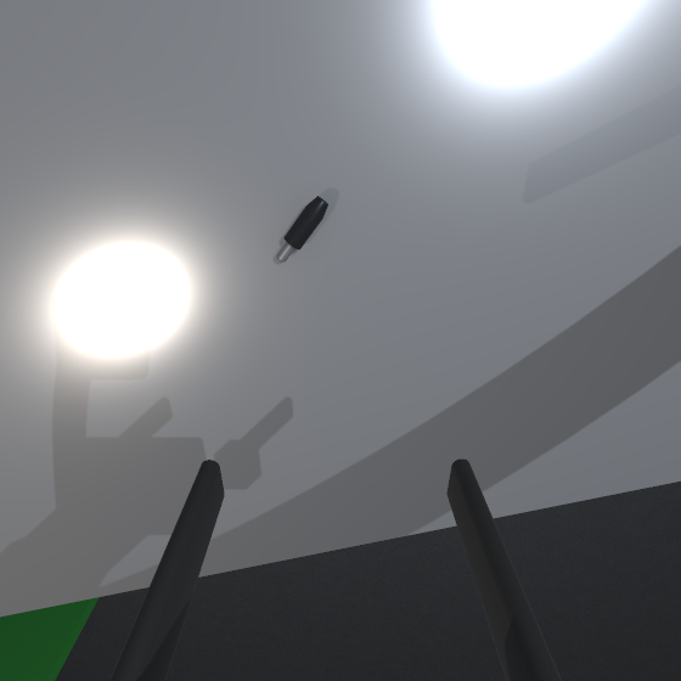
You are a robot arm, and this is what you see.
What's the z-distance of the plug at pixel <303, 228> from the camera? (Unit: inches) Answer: 7.6 inches
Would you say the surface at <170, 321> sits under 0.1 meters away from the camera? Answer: no
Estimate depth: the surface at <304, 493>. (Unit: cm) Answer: 29.0 centimeters
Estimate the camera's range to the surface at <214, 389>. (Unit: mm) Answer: 248 millimeters
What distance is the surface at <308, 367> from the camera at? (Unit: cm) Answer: 24.1 centimeters
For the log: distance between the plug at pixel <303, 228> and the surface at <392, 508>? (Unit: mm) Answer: 220 millimeters
